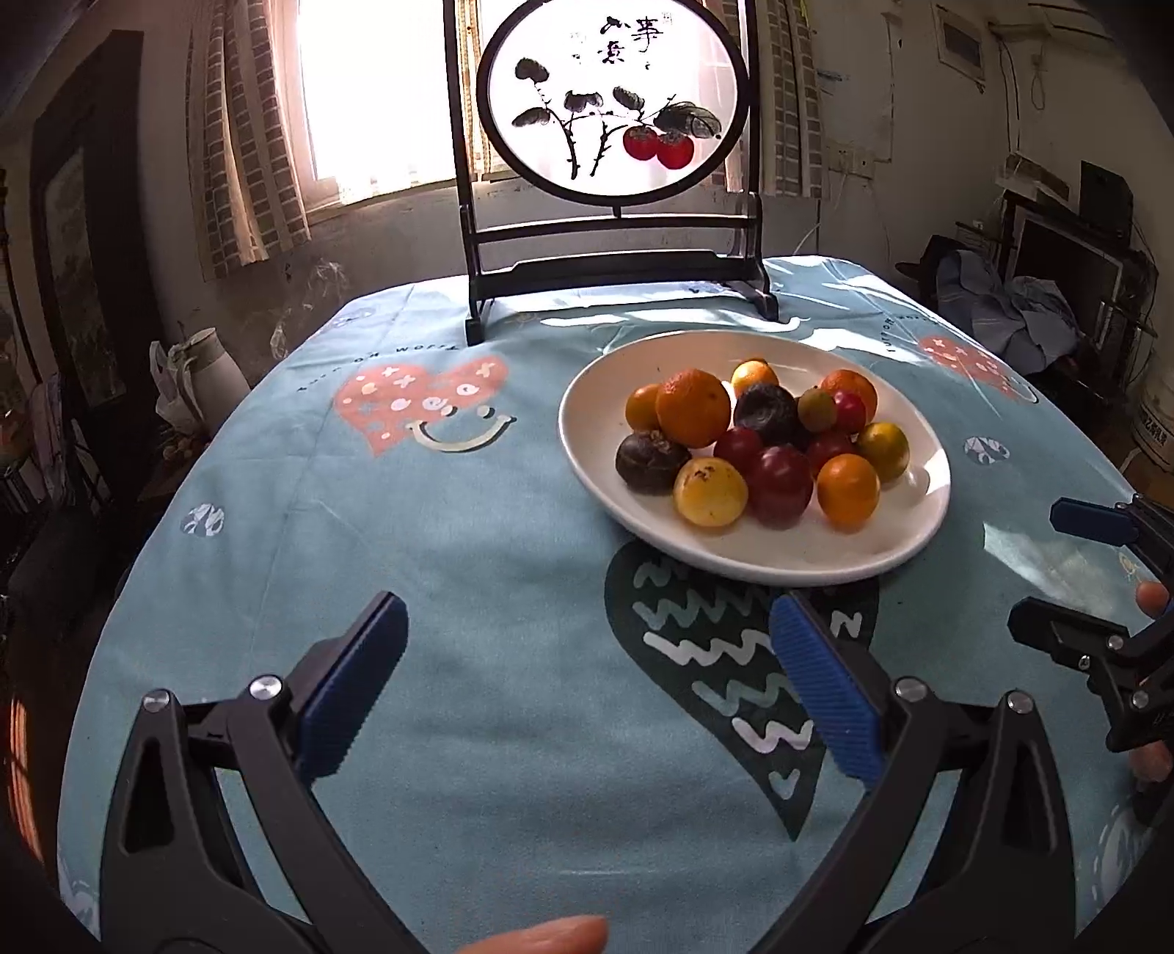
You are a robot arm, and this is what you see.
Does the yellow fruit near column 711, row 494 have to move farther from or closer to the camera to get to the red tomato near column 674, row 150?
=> farther
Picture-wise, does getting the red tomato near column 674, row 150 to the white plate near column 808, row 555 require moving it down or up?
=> down
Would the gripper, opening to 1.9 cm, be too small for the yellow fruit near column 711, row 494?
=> Yes
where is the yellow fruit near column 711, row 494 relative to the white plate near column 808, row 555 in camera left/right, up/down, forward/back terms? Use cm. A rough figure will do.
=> left: 6, up: 3 and back: 0
